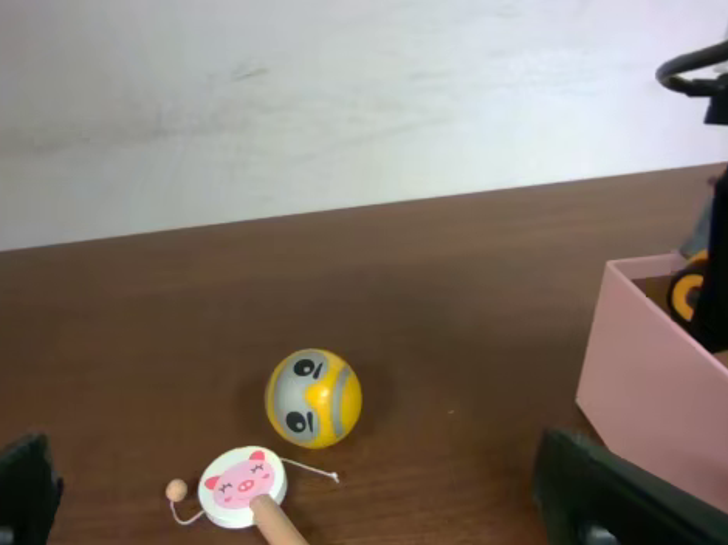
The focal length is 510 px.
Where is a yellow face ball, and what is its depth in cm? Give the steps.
Location: (315, 386)
Edge pixels: (292, 442), (335, 354)
Span in pixels = √((335 - 292)² + (442 - 354)²) = 98 px
Real span ≈ 5.6 cm
Distance = focal length × real span / span in pixels = 510 × 5.6 / 98 = 29.1 cm
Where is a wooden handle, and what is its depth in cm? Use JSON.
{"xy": [270, 524], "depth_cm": 25.7}
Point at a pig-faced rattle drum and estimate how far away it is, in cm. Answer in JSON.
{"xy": [242, 486], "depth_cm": 28.0}
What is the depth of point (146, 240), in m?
0.631
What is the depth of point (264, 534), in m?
0.257
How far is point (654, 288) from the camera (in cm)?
26.2
